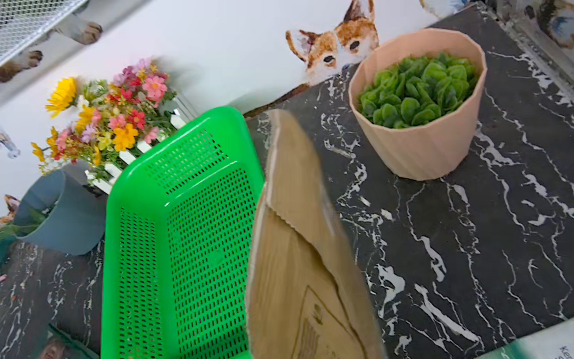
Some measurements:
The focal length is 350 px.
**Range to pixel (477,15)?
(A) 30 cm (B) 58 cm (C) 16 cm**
B

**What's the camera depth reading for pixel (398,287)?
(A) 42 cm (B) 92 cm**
A

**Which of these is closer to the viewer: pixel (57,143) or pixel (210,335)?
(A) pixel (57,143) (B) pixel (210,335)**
B

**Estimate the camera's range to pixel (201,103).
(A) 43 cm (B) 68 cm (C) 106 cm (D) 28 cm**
B

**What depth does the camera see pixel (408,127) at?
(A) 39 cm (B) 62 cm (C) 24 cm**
A

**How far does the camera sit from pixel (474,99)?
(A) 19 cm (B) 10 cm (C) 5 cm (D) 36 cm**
D

